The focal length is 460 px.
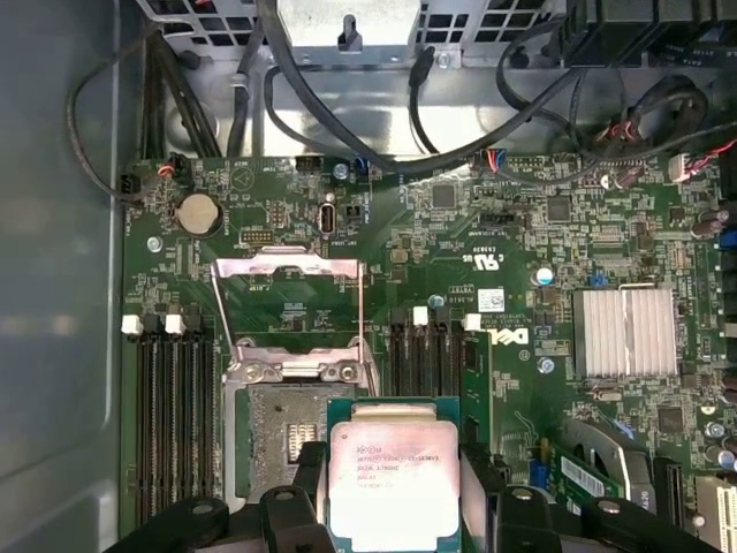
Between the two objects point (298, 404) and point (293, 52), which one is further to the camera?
point (298, 404)

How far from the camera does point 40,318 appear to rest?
17.4 centimetres

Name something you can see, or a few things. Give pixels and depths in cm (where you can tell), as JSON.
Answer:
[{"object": "silver heatsink", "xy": [624, 332], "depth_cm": 21.5}, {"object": "cpu cover", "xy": [289, 260]}]

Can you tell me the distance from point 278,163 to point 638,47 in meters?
0.164

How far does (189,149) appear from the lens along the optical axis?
0.813 feet

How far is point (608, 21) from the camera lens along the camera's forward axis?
0.521 ft

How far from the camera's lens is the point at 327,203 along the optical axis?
22.0cm

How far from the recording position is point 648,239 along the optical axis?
22.7 cm

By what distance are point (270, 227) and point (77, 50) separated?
0.113m

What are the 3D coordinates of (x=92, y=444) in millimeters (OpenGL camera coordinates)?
(-124, -74, -205)

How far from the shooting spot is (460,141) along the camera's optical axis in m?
0.246

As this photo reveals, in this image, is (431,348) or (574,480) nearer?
(574,480)

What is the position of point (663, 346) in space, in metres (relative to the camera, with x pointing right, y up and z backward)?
(0.141, -0.031, -0.215)

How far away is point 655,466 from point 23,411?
0.275 metres

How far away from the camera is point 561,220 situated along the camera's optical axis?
229 mm

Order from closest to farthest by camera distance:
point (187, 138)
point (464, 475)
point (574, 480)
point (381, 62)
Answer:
point (464, 475) → point (381, 62) → point (574, 480) → point (187, 138)

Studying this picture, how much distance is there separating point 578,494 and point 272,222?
7.15 inches

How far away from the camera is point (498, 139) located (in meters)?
0.221
